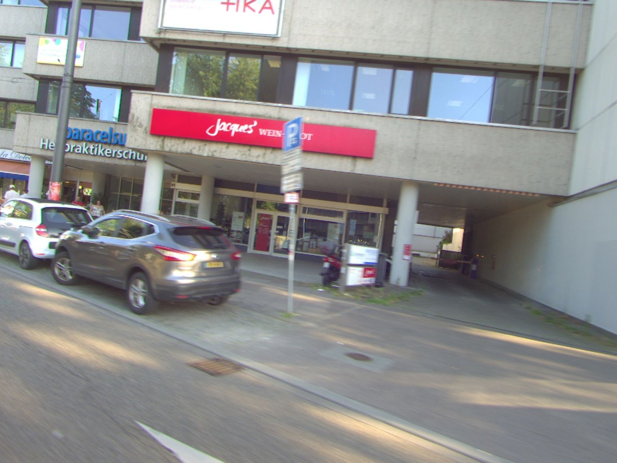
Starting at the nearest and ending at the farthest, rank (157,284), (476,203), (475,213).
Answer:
(157,284)
(476,203)
(475,213)

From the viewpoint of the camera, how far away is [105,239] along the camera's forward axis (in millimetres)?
6896

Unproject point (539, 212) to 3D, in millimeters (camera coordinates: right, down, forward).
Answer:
(8329, -680, 13508)

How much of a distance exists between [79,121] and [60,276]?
587 inches

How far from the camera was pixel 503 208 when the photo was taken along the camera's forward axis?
1654 cm

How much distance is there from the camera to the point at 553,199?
40.6 feet

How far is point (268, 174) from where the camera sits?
51.0ft

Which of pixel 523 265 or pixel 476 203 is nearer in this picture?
pixel 523 265

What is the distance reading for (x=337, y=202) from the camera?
1878 cm

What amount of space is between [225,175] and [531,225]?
1309cm

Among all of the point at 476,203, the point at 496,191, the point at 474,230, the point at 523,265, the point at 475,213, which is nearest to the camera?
the point at 496,191

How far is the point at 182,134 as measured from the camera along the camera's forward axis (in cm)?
1356

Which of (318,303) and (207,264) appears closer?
(207,264)

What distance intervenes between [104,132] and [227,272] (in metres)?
16.2

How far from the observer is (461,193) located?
13.8 metres

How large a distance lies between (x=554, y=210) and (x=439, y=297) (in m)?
4.62

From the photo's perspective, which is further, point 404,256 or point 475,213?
point 475,213

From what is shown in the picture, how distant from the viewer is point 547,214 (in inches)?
498

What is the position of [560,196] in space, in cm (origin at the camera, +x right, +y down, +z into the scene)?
(821, -108, 1219)

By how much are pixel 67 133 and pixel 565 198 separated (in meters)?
22.1

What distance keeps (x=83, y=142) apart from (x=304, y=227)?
25.7 meters

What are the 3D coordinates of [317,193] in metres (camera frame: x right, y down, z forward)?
(0.46, -1.80, 19.11)

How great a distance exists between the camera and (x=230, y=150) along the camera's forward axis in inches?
528
